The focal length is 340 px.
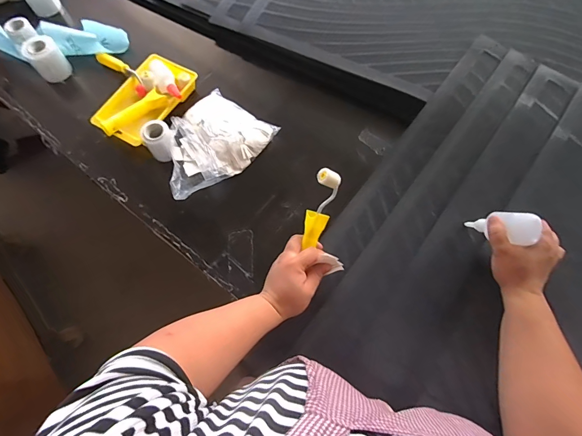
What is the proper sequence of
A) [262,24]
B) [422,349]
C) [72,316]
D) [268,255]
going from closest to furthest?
[422,349] < [268,255] < [262,24] < [72,316]

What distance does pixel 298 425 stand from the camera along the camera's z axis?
0.24m

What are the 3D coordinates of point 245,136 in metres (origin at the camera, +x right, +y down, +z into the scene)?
(-0.087, -0.157, 0.650)

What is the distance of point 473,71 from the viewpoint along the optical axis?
27.67 inches

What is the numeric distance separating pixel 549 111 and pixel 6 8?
126.0cm

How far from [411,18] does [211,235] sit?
2.091ft

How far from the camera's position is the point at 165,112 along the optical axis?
2.253ft

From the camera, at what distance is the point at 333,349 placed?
0.53m

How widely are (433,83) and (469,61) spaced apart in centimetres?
10.5

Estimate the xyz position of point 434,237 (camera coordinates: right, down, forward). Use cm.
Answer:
(25.8, 3.5, 60.3)

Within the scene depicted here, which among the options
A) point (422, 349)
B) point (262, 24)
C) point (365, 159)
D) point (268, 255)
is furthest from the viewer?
point (262, 24)

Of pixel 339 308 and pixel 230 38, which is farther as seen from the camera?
pixel 230 38

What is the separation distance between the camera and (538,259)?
475 mm

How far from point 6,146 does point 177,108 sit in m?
1.48

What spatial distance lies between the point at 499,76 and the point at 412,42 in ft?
0.63

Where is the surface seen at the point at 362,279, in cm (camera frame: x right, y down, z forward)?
(12.1, 10.4, 57.4)

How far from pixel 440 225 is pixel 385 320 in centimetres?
20.5

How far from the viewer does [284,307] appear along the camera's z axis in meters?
0.50

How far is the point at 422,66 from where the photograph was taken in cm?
70.2

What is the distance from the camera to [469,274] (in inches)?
22.47

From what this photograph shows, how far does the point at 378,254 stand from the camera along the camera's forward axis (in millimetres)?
598

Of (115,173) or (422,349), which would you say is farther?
(115,173)
